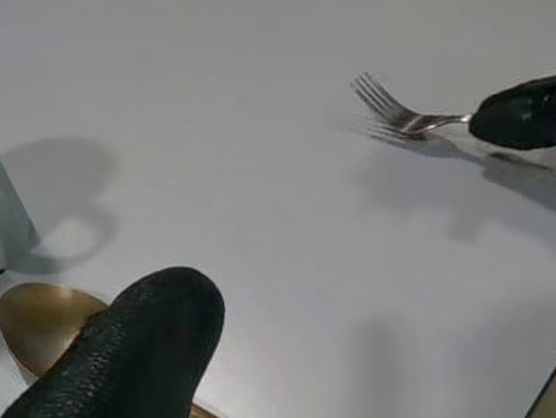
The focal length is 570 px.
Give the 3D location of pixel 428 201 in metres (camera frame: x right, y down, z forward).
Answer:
(0.083, -0.004, 0.305)

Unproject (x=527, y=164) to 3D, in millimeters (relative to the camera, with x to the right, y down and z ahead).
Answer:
(148, -27, 322)

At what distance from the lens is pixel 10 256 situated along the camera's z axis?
255 millimetres

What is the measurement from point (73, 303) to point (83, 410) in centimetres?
19.8

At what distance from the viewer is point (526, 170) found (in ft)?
1.040

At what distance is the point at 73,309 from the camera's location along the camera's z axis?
0.807ft

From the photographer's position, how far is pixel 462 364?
8.93 inches

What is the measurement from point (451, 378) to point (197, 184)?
181 mm

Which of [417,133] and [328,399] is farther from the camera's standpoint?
[417,133]

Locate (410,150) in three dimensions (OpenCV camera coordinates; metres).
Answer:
(0.081, -0.036, 0.341)

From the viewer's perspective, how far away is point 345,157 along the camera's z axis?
341mm

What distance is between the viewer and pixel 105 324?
0.076 m

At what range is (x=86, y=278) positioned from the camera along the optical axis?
0.284 m

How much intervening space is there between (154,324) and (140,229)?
0.781ft

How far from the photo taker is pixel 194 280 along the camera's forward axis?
9.3cm

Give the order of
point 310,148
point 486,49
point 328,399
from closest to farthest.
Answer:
1. point 328,399
2. point 310,148
3. point 486,49

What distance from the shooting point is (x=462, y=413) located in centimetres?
21.0

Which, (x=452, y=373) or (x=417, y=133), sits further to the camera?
(x=417, y=133)

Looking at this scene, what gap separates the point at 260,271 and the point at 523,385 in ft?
0.428

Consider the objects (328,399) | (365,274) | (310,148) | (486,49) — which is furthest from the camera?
(486,49)

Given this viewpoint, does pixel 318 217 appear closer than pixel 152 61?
Yes

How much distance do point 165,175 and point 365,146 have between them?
0.396ft

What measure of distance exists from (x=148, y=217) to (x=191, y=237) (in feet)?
0.099
